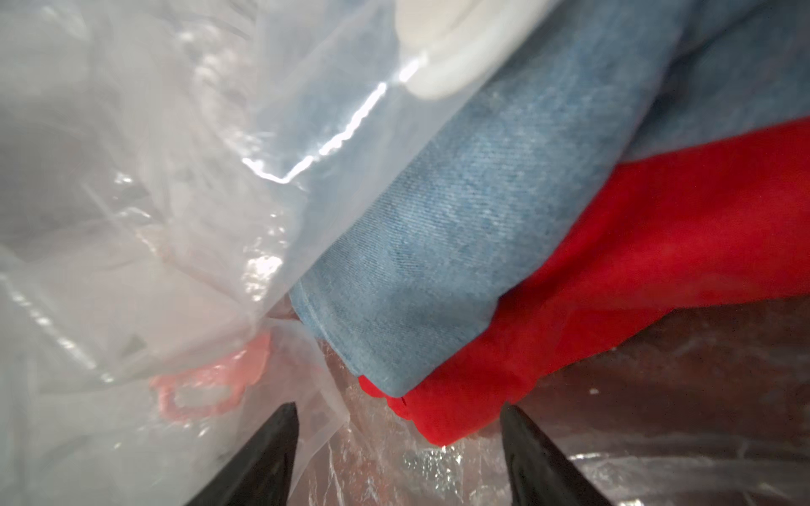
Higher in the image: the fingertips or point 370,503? The fingertips are higher in the image.
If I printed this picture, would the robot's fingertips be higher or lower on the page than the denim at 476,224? The robot's fingertips are lower in the picture.
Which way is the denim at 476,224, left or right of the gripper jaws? Measured against the claw, the denim at 476,224 lies right.
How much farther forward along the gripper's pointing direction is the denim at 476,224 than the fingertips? To be level with the denim at 476,224, the gripper must still advance 2.1 centimetres.
